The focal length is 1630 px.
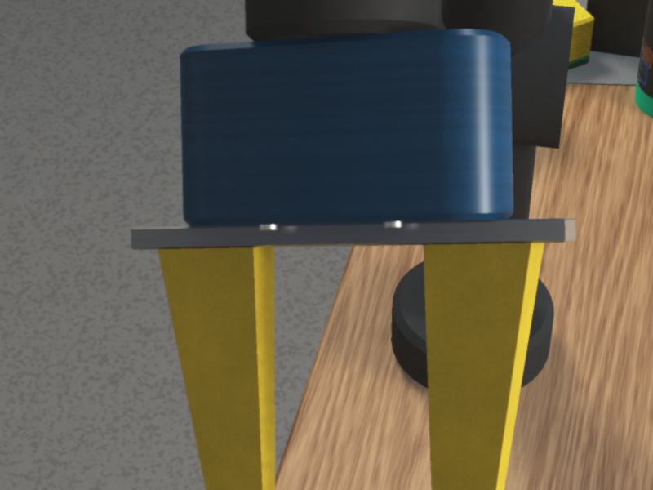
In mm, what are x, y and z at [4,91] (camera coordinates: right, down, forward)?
(-424, -203, 2151)

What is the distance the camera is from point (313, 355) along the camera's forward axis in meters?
1.801

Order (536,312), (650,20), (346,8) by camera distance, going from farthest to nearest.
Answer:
(650,20) → (536,312) → (346,8)

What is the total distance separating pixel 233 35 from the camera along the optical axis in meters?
2.238

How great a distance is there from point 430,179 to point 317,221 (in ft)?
0.105

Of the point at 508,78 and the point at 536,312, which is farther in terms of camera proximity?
the point at 536,312

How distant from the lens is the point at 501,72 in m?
0.411

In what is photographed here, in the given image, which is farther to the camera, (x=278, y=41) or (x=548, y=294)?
(x=548, y=294)

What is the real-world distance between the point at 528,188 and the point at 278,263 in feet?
3.575

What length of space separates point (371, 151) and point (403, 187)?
0.012 meters

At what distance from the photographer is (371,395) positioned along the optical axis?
35.55 inches

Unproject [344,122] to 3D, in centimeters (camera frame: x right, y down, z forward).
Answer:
(0.5, -3.1, 41.3)

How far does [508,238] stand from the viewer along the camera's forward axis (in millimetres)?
409

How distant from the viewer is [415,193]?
40.7 cm

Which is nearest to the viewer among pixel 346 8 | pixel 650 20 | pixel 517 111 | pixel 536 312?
pixel 346 8

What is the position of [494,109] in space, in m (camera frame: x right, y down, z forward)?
(0.042, -0.034, 0.408)

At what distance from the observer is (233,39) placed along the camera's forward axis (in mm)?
2231

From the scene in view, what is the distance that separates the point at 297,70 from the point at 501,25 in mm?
349

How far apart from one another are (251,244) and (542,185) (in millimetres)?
618

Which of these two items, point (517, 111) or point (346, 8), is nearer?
point (346, 8)

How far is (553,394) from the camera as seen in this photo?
903mm

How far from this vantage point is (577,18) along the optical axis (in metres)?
1.094

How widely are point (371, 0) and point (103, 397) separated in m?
1.394
